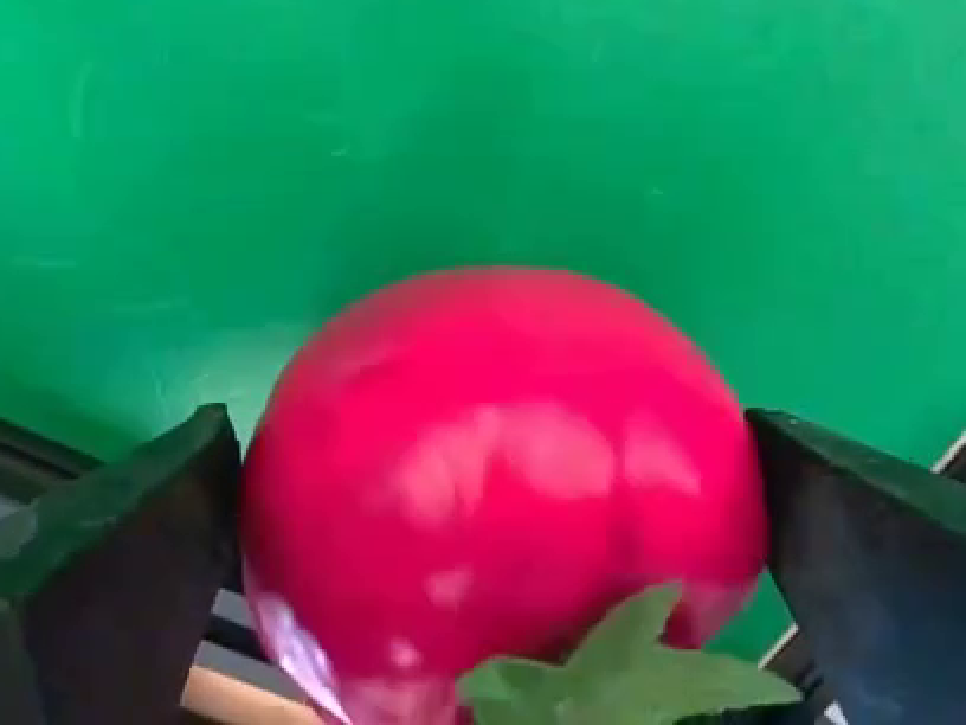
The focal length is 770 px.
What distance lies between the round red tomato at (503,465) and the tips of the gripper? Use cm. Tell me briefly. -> Roughly 2.8 cm.
